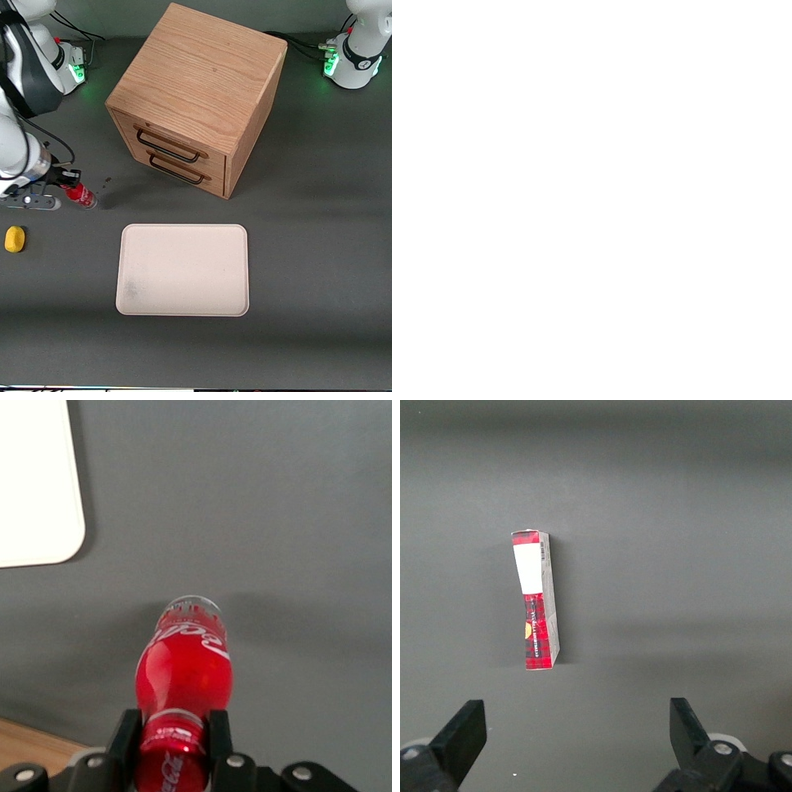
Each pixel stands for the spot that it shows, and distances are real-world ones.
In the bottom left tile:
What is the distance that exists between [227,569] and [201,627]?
6.68 inches

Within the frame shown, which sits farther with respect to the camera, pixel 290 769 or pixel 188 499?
pixel 188 499

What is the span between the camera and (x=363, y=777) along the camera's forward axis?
1.465 feet

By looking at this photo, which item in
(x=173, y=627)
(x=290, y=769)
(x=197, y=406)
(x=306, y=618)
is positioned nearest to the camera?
(x=290, y=769)

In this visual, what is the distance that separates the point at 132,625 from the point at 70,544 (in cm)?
10.1

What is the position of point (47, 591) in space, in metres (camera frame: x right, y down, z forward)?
(-0.149, -0.004, 0.384)

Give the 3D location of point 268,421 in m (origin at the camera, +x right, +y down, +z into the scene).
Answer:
(0.066, -0.158, 0.348)

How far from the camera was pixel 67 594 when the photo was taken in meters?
0.385

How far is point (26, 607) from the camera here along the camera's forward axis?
38.8 cm

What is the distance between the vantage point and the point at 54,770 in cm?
37.8

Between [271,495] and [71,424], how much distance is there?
194 mm

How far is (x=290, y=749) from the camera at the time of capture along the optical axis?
1.429 feet

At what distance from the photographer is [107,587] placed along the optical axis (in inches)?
15.11

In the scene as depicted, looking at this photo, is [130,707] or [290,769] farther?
[130,707]

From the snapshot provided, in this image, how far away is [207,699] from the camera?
169mm

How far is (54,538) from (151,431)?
136 millimetres

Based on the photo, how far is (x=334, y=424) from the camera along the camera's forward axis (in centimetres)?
34.9

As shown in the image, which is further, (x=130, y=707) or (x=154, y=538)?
(x=130, y=707)

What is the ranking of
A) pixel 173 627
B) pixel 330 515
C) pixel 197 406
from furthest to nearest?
pixel 330 515, pixel 197 406, pixel 173 627

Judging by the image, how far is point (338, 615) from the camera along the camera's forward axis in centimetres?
39.5

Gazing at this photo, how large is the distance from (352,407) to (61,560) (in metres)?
0.305

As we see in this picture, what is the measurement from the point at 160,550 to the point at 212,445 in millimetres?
109

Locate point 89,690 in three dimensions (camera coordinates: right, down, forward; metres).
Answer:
(-0.115, 0.102, 0.413)
